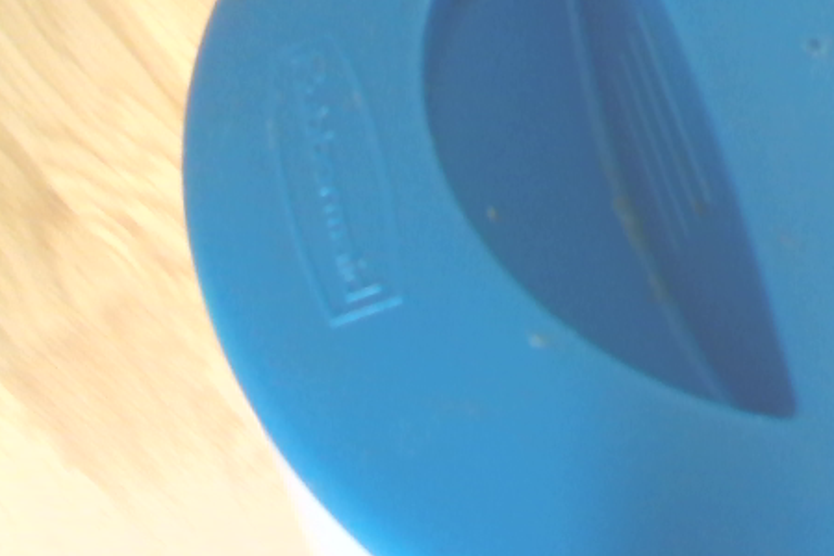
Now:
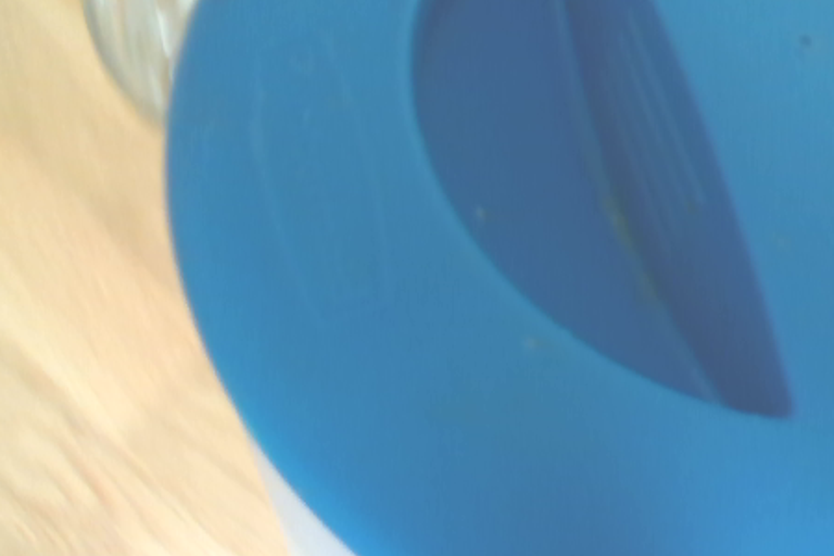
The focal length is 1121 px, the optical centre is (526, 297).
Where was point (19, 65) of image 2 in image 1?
out of view
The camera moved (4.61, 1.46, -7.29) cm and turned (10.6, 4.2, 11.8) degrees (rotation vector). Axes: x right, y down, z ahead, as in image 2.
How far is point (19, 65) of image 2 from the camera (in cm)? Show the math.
Match in image 1: out of view, so can't triangulate
Depth: about 41.5 cm
